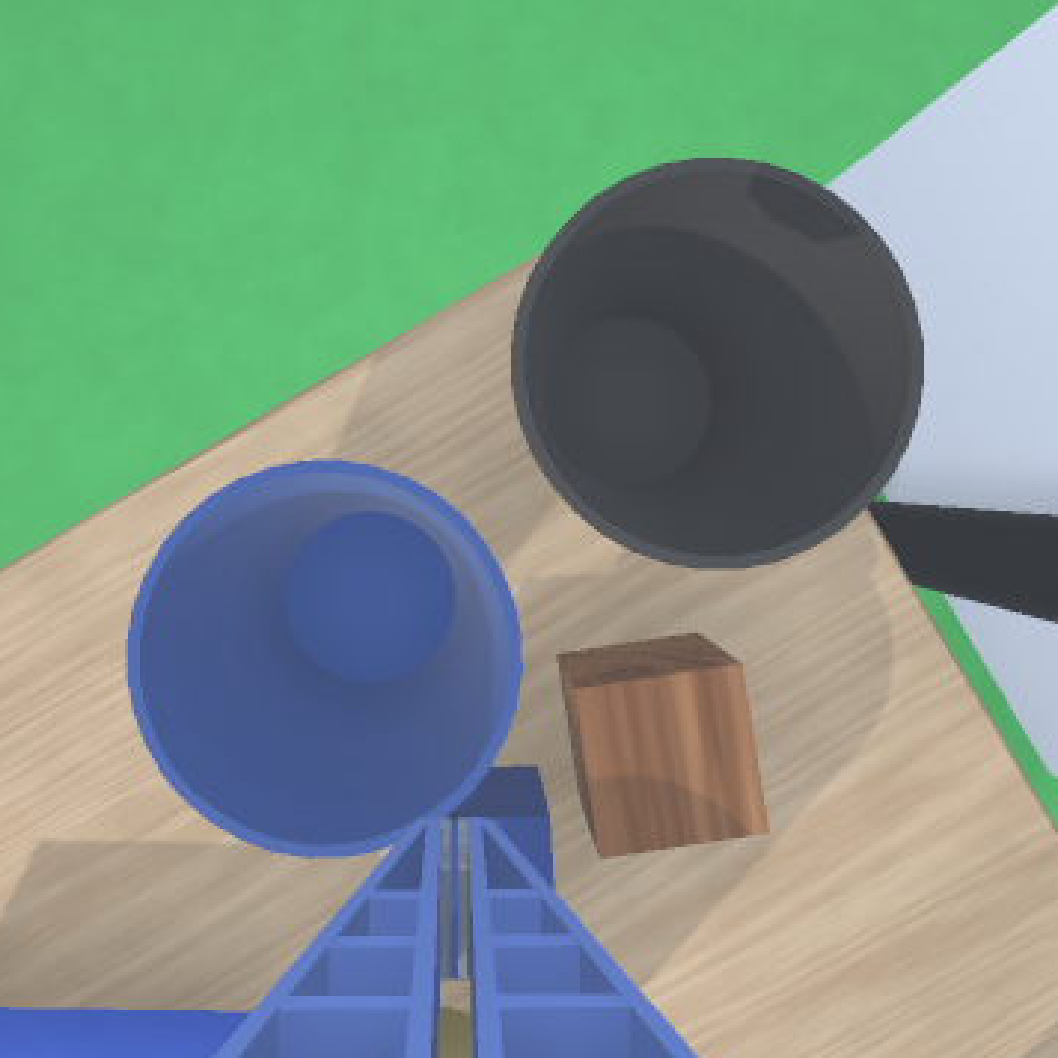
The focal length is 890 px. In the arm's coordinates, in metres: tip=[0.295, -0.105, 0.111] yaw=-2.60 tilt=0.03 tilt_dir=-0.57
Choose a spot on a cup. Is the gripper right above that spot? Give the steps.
Cup: at (325, 658)
Going straight down, the gripper lands at: (459, 696)
Offset right in the picture ≈ -0.046 m
Offset up in the picture ≈ 0.000 m
Picture right, in the arm's axes = (cos(yaw), sin(yaw)) = (cos(-2.60), sin(-2.60)) = (-0.857, -0.516)
Picture up, in the arm's axes = (-sin(yaw), cos(yaw)) = (0.516, -0.857)
Move = offset right × picture right + offset up × picture up = -0.046 × (-0.857, -0.516) + 0.000 × (0.516, -0.857) = (0.039, 0.024) m
New position = tip + move = (0.295, -0.105) + (0.039, 0.024) = (0.334, -0.081) m
Length of the move = √(0.039² + 0.024²) = 0.046 m
Lined up (within 0.02 m)? 0.046 ≥ 0.02, so no
